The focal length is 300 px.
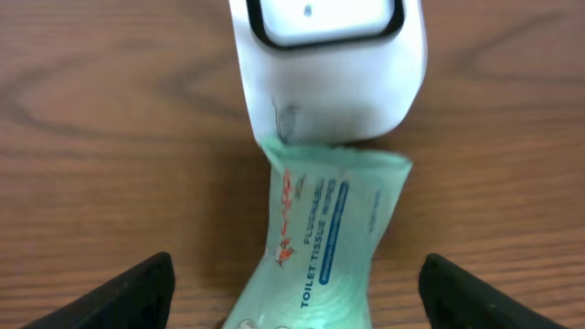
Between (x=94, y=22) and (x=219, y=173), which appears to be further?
(x=94, y=22)

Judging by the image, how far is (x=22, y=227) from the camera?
172mm

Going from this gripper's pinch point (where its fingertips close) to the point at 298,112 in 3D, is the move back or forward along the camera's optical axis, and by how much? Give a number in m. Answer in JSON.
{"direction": "forward", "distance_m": 0.048}

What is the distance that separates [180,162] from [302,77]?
0.326ft

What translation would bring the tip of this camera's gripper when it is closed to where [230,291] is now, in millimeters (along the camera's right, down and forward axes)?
(-35, 37, 70)

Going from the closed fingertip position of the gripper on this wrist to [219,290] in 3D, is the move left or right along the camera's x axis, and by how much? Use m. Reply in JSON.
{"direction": "left", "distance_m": 0.041}

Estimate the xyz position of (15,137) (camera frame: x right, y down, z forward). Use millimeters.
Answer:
(-181, -18, 190)

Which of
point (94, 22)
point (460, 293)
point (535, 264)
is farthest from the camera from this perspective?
point (94, 22)

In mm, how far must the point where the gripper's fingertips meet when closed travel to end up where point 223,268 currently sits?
87

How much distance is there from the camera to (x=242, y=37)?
137 mm

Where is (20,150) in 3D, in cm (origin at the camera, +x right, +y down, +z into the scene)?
(-17.5, -0.9, 18.8)

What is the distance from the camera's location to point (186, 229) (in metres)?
0.175

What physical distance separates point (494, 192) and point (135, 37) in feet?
0.890

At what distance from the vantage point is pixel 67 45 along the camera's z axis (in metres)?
0.215

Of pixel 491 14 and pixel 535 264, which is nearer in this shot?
pixel 535 264

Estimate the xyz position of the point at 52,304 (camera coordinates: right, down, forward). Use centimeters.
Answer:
(-13.2, 7.6, 16.0)

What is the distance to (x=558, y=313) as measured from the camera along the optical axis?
0.166 m

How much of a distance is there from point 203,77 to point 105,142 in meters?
0.077

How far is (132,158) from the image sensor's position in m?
0.188

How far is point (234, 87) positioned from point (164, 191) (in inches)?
3.30

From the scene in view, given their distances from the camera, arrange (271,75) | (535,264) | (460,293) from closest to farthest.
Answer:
(460,293)
(271,75)
(535,264)

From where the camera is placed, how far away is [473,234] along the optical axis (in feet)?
0.587

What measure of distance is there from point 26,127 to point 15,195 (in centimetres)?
4.6

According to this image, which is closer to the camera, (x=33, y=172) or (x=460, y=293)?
(x=460, y=293)

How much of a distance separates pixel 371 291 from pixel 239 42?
0.487ft

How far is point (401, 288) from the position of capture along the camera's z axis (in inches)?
6.61

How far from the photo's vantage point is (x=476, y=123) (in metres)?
0.204
